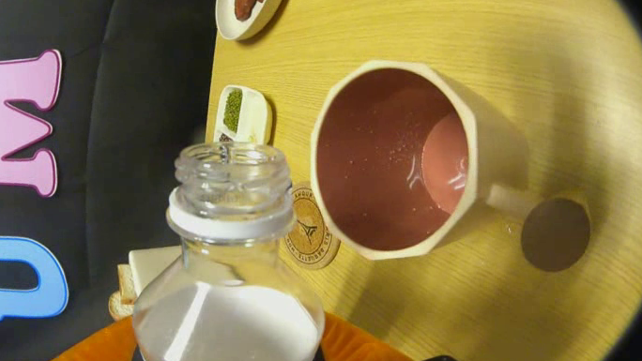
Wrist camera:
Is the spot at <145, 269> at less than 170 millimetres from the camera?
No.
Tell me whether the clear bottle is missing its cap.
Yes, it has no cap.
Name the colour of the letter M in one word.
Pink
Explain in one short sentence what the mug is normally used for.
It is used for holding drinks.
